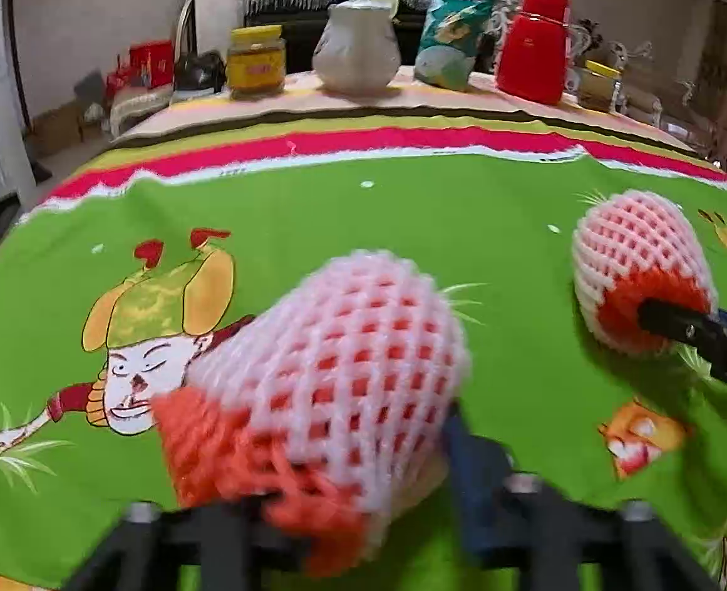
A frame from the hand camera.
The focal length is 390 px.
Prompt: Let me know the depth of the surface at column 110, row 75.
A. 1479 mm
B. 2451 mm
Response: B. 2451 mm

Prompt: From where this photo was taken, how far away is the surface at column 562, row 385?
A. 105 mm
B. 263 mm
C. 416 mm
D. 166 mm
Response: D. 166 mm

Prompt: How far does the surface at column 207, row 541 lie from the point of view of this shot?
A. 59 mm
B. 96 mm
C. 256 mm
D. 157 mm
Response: A. 59 mm

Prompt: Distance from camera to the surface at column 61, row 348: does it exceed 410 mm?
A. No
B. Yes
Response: A. No

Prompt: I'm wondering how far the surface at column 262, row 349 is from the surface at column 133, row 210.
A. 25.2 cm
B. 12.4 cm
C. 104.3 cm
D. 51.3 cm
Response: A. 25.2 cm

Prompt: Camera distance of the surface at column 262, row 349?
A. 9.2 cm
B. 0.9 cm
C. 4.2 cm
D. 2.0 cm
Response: A. 9.2 cm

